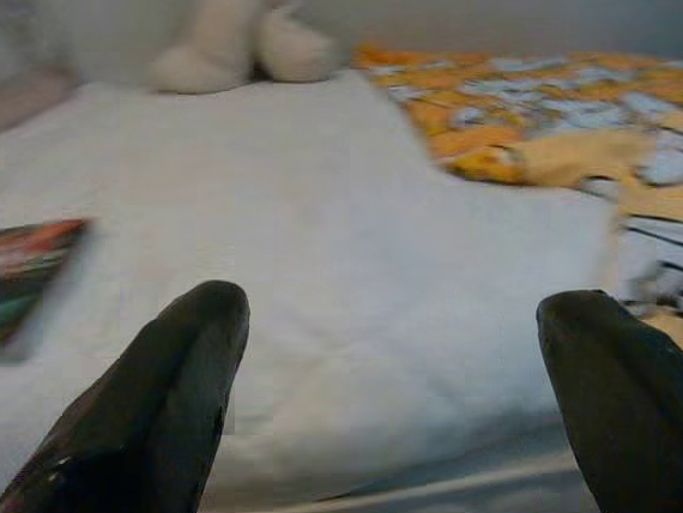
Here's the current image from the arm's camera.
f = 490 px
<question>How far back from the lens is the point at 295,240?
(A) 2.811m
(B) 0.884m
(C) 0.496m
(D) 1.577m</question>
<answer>C</answer>
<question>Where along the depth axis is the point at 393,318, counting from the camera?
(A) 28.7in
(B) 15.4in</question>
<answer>B</answer>
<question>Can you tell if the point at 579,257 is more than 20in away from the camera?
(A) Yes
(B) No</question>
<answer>B</answer>
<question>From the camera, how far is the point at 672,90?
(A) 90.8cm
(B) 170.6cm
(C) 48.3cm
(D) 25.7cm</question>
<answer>A</answer>
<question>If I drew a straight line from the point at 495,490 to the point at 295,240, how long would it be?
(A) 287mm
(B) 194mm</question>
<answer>A</answer>
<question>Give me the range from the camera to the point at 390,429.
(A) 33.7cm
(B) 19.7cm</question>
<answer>A</answer>
